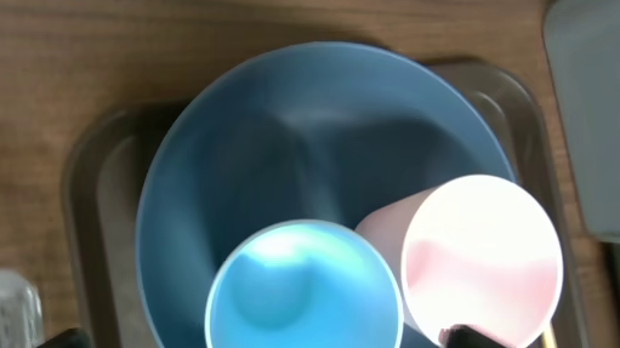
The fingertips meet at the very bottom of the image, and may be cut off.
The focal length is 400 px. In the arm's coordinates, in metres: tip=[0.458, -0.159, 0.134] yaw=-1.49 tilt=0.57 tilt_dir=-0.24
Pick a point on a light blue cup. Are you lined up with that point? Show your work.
Light blue cup: at (303, 309)
Spot straight below the gripper: (221, 288)
Error right in the image ≈ 0.047 m
Error up in the image ≈ -0.014 m
Image right, in the arm's axes = (cos(yaw), sin(yaw)) = (cos(-1.49), sin(-1.49)) = (0.081, -0.997)
Image up, in the arm's axes = (-sin(yaw), cos(yaw)) = (0.997, 0.081)
Move = error right × image right + error up × image up = 0.047 × (0.081, -0.997) + (-0.014) × (0.997, 0.081) = (-0.010, -0.048) m
New position = tip + move = (0.458, -0.159) + (-0.010, -0.048) = (0.448, -0.207) m
Length of the move = √((-0.010)² + (-0.048)²) = 0.049 m
Lined up (within 0.02 m)? 0.049 ≥ 0.02, so no
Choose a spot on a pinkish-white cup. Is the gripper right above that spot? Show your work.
Pinkish-white cup: at (476, 294)
Spot straight below the gripper: (221, 288)
Error right in the image ≈ 0.119 m
Error up in the image ≈ 0.000 m
Image right, in the arm's axes = (cos(yaw), sin(yaw)) = (cos(-1.49), sin(-1.49)) = (0.081, -0.997)
Image up, in the arm's axes = (-sin(yaw), cos(yaw)) = (0.997, 0.081)
Move = error right × image right + error up × image up = 0.119 × (0.081, -0.997) + 0.000 × (0.997, 0.081) = (0.010, -0.119) m
New position = tip + move = (0.458, -0.159) + (0.010, -0.119) = (0.468, -0.278) m
Length of the move = √(0.010² + (-0.119)²) = 0.119 m
Lined up (within 0.02 m)? 0.119 ≥ 0.02, so no
